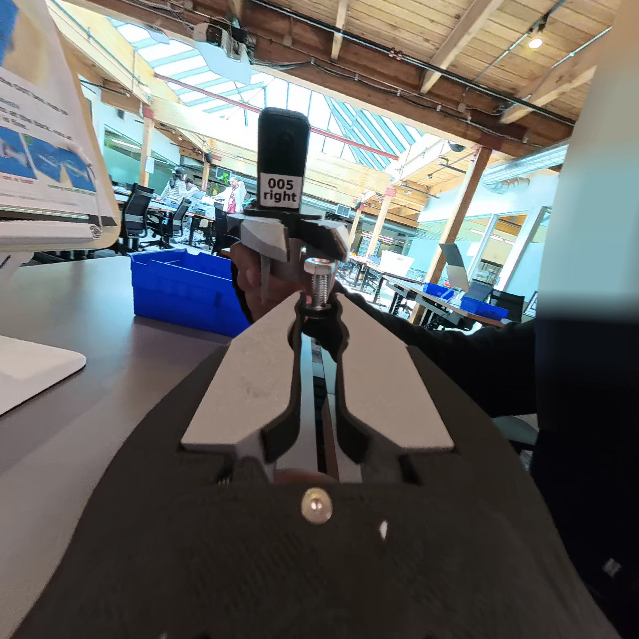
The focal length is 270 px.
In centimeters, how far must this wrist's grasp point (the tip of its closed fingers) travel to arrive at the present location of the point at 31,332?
40.1

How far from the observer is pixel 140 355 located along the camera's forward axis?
351 millimetres

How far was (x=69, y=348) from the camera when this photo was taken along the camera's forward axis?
32.3 centimetres

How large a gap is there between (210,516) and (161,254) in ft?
1.854

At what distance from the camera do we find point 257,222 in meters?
0.164

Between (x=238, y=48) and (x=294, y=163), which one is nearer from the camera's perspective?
(x=294, y=163)

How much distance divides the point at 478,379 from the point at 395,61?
184.36 inches

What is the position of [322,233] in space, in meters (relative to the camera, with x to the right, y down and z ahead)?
(0.002, -0.054, 0.168)

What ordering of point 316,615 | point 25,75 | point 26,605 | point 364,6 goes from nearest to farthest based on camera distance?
point 316,615
point 26,605
point 25,75
point 364,6

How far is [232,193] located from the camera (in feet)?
13.429

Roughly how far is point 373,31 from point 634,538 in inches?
184.63

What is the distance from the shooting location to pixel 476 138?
3865 millimetres

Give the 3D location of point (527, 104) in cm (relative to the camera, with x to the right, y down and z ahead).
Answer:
(245.6, -253.5, 316.3)

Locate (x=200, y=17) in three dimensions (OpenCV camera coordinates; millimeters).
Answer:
(-1443, -3670, 3261)

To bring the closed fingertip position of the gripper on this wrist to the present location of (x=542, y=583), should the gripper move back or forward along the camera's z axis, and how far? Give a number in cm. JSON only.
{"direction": "back", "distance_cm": 11.1}

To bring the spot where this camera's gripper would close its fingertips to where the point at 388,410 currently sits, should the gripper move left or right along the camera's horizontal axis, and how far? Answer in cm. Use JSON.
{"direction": "right", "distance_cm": 1.9}

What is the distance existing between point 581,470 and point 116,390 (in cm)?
53.4

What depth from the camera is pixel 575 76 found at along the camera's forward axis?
2671 mm

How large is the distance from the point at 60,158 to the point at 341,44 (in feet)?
15.180

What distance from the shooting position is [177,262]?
58.5cm

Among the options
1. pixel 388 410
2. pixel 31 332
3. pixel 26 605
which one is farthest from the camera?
pixel 31 332

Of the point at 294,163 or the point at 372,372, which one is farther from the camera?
the point at 294,163

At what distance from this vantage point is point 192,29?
10.811ft

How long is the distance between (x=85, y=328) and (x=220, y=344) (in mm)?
180

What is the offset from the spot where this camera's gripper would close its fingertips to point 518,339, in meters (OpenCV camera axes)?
(0.282, 0.043, 0.228)

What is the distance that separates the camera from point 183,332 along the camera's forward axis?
1.456 feet

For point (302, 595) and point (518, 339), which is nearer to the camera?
point (302, 595)
